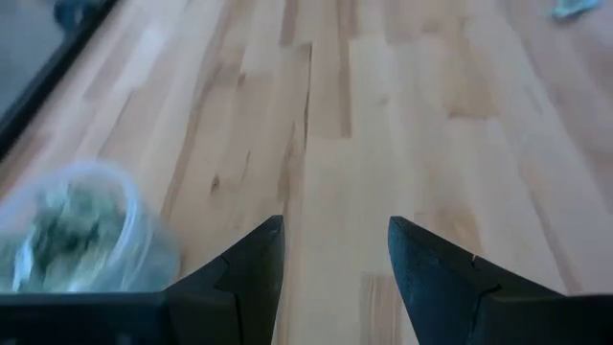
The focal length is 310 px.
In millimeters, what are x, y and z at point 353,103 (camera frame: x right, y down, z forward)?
(45, -73, 314)

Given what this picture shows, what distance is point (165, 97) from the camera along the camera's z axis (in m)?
0.373

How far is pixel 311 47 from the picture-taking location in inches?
14.88

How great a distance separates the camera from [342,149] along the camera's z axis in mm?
285

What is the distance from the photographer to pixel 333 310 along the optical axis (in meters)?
0.212

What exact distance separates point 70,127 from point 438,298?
44.6 cm

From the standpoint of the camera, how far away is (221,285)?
0.200 feet

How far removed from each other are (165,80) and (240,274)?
39.4 cm

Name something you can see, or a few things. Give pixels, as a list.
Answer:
- clear cup [71, 230]

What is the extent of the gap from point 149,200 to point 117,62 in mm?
263

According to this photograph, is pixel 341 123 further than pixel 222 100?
No

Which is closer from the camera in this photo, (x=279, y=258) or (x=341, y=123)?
(x=279, y=258)

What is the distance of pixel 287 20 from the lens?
1.374 feet

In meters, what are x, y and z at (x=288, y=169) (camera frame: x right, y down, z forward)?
(-0.019, -0.006, 0.283)

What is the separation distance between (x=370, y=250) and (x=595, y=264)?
0.472ft

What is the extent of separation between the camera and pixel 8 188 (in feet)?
1.089

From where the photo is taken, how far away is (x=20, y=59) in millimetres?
450
